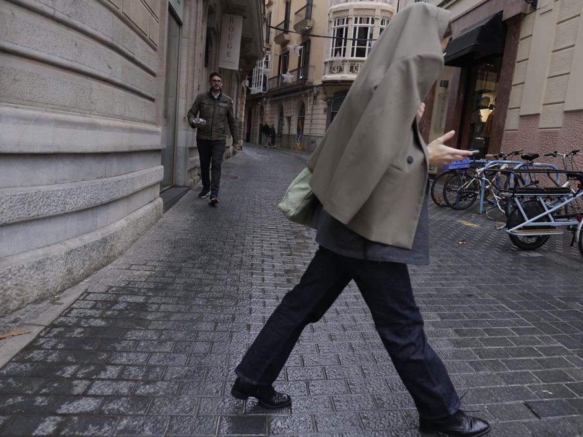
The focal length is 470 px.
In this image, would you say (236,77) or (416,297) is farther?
(236,77)

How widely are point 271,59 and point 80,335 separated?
1842 inches

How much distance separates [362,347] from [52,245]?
240 centimetres

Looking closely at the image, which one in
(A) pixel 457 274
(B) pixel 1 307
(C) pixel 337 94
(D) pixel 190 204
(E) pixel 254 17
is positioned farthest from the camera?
(C) pixel 337 94

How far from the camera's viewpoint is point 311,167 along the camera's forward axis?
219 cm

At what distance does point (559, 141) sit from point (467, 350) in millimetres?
7323

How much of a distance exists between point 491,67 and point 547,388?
11924mm

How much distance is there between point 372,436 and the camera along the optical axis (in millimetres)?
2183

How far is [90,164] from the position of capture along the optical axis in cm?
410

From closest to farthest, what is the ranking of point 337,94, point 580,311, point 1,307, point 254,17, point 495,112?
point 1,307 < point 580,311 < point 495,112 < point 254,17 < point 337,94

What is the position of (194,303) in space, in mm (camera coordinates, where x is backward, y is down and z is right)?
(-3668, 652, -735)

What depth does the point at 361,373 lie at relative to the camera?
2739 millimetres

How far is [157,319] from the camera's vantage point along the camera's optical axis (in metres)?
3.34

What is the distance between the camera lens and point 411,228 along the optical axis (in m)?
1.85

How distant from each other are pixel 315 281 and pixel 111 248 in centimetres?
300

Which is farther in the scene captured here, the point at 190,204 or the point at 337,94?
the point at 337,94

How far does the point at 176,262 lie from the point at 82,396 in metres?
2.37

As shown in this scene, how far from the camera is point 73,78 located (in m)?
3.80

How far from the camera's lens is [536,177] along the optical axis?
904 cm

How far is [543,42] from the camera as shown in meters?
9.47

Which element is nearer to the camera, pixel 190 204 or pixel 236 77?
pixel 190 204

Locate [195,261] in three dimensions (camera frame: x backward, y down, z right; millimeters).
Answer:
(-4798, 427, -955)

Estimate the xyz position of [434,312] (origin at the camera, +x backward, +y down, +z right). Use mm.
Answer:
(-3810, 767, 1167)
